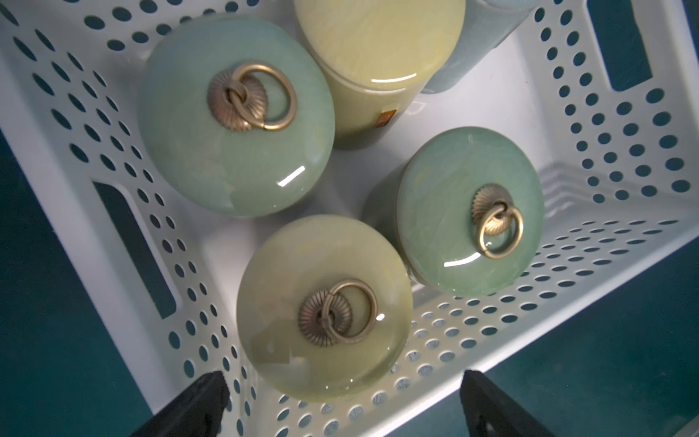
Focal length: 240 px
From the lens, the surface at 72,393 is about 17 cm away.
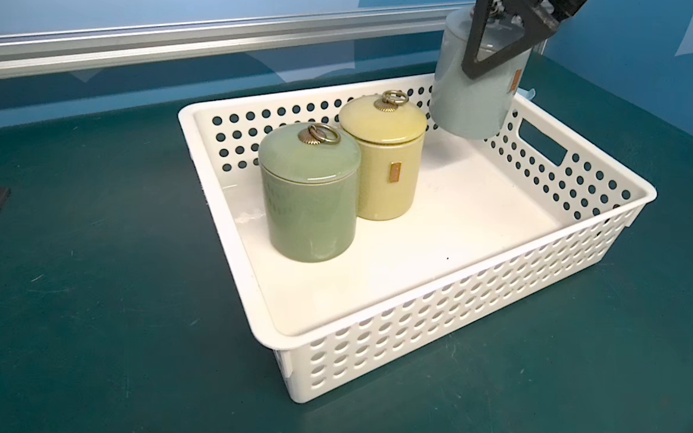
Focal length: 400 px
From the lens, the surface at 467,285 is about 25 cm away.
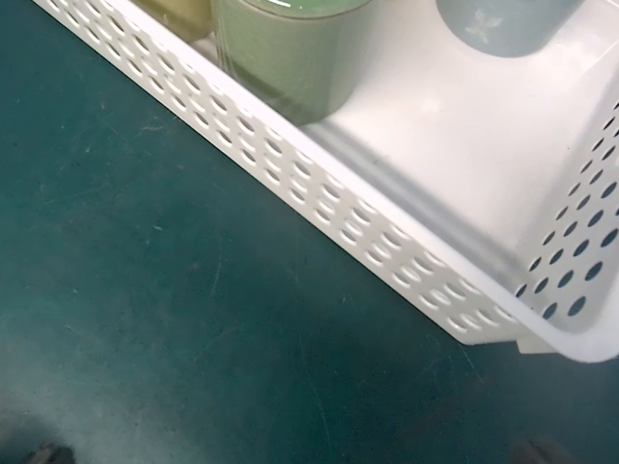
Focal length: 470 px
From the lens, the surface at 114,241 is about 23 cm away.
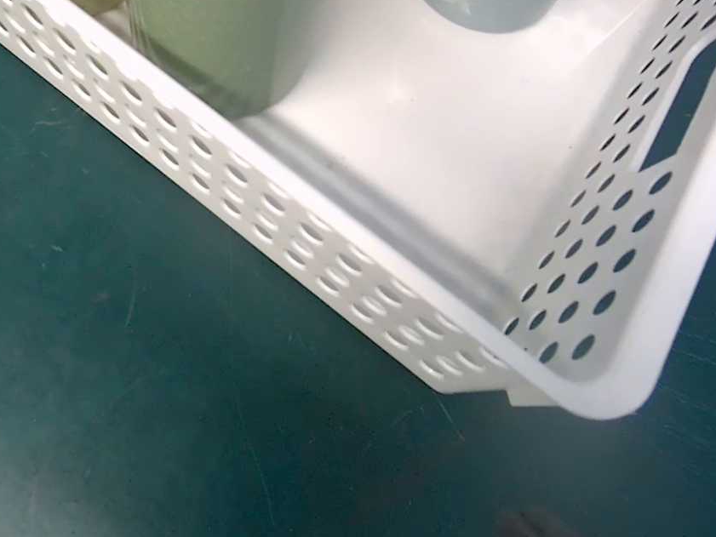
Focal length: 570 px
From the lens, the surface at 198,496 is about 20 cm away.
